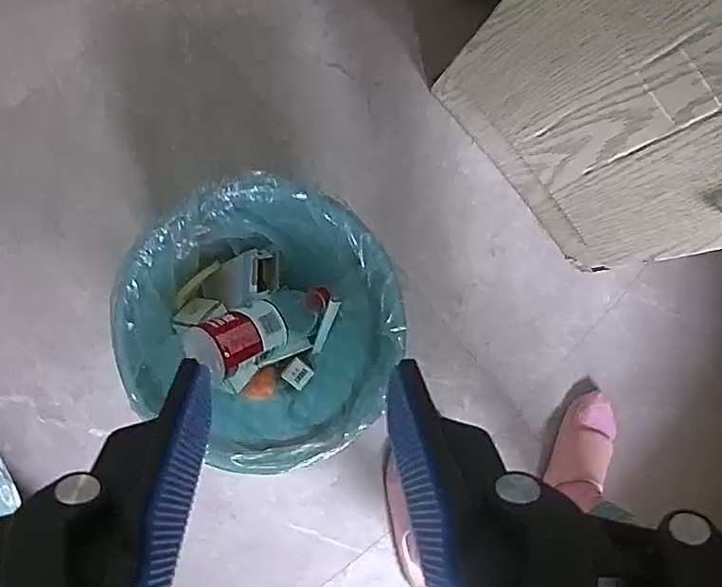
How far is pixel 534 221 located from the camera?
758 mm

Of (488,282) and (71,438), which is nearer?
(71,438)

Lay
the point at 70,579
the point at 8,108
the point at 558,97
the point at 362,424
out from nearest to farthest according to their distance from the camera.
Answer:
the point at 70,579 < the point at 362,424 < the point at 558,97 < the point at 8,108

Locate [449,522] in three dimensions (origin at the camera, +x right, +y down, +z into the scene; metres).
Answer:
(0.012, 0.030, 0.072)

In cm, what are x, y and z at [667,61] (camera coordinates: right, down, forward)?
(24.8, -17.7, 39.0)

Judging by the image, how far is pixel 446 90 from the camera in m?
0.707

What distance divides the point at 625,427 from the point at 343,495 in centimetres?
42.0

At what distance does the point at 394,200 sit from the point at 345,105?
0.447ft

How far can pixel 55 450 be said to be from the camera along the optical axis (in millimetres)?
629

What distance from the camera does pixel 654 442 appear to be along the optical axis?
78.8cm

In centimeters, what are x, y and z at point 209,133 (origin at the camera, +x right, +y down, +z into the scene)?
(-18.5, -19.8, 68.2)

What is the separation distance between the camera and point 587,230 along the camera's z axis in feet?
2.215

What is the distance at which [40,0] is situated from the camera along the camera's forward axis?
643 millimetres

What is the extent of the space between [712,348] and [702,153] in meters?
0.516

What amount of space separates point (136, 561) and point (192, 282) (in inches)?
20.91

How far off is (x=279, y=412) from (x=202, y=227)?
0.710 ft

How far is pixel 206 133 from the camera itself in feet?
2.237

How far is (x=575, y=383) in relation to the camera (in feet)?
2.502

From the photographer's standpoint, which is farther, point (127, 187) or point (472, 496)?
point (127, 187)

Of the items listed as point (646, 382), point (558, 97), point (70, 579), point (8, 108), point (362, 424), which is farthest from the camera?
point (646, 382)

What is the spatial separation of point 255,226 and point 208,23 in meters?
0.369

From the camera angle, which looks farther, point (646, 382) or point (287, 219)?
point (646, 382)

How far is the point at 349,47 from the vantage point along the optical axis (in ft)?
2.365
